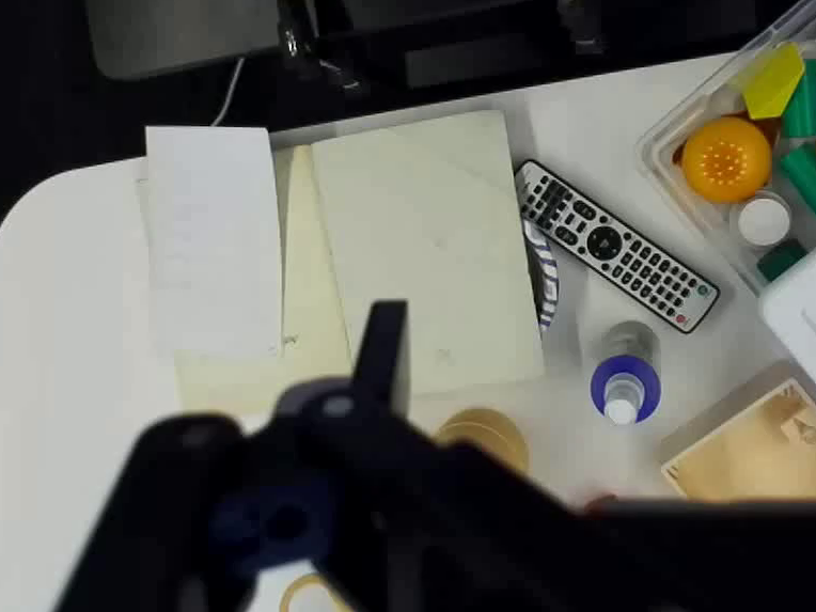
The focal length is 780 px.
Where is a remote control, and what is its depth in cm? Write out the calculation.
Location: (585, 229)
Opposite edges: (516, 183), (705, 313)
Apparent size = √((705 − 516)² + (313 − 183)²) = 229 px
True size ≈ 20.0 cm
Distance from the camera = focal length × true size / apparent size = 780 × 20.0 / 229 = 68.1 cm
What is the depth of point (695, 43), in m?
0.698
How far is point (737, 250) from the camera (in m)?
0.677
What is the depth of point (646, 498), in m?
0.724
